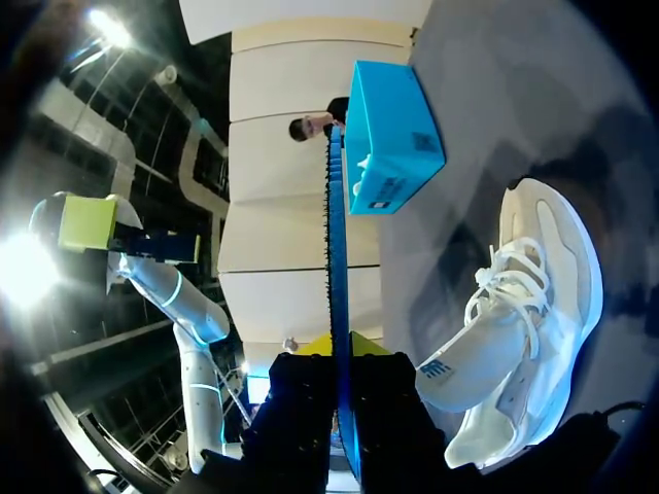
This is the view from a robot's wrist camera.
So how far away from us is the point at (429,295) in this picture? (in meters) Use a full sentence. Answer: The estimated depth of the point at (429,295) from the camera is 0.45 m.
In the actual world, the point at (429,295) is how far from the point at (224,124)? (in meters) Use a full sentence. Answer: The vector from the point at (429,295) to the point at (224,124) has a length of 6.08 m.
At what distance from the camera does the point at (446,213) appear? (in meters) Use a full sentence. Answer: The image puts the point at (446,213) at a depth of 0.37 m.
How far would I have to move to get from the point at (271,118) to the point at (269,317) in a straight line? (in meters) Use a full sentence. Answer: The segment joining the point at (271,118) and the point at (269,317) has a length of 1.78 m.
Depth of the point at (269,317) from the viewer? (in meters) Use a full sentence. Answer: The camera sees the point at (269,317) at a depth of 1.75 m.
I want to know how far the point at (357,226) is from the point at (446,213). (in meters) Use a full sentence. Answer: The distance from the point at (357,226) to the point at (446,213) is 1.39 m.
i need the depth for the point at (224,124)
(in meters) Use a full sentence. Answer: Along the camera's viewing axis, the point at (224,124) is 4.25 m out.
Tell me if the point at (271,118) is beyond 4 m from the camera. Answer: no
